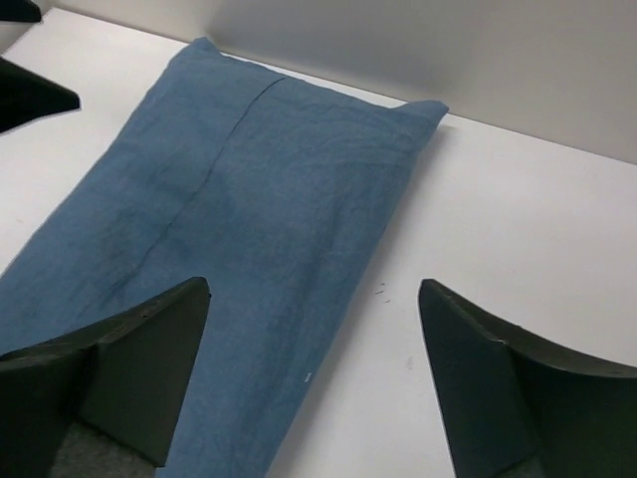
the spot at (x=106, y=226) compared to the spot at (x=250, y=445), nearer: spot at (x=250, y=445)
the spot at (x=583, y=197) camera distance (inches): 19.8
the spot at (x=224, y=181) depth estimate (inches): 16.9
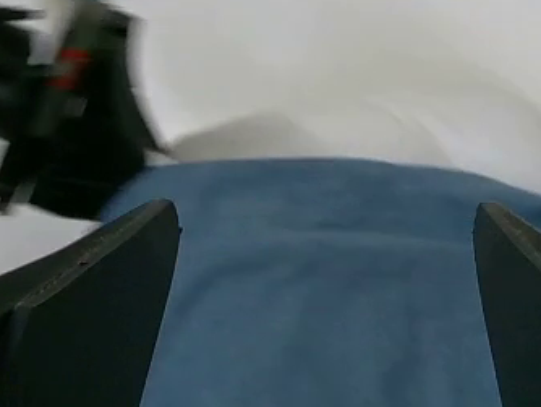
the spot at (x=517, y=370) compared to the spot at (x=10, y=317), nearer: spot at (x=10, y=317)
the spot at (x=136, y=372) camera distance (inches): 5.1
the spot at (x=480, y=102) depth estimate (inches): 21.3
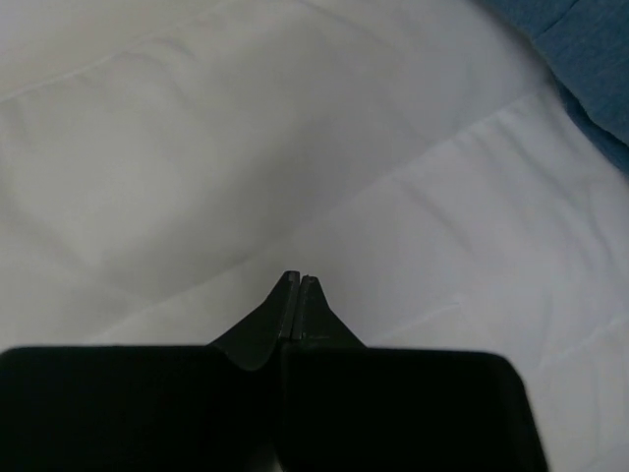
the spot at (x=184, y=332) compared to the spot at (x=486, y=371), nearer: spot at (x=486, y=371)
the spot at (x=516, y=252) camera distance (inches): 7.5
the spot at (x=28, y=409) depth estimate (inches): 1.2
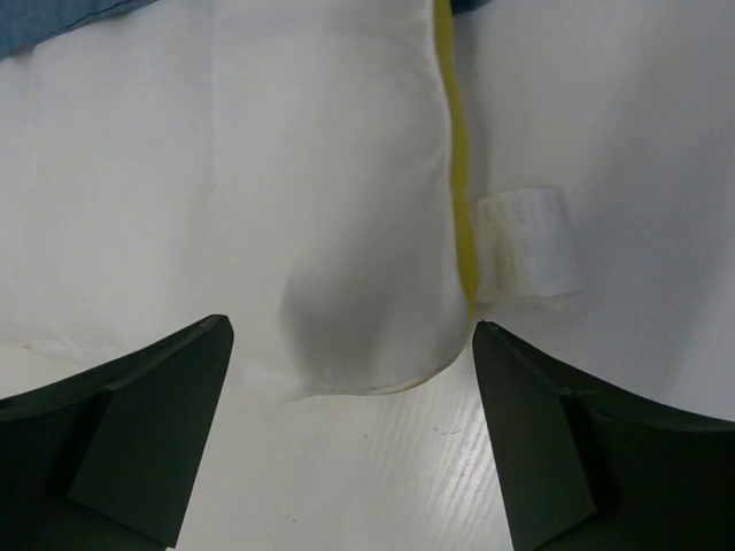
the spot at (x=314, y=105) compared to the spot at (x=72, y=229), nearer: spot at (x=314, y=105)
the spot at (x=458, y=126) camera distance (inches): 7.5
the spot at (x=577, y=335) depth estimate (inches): 8.6
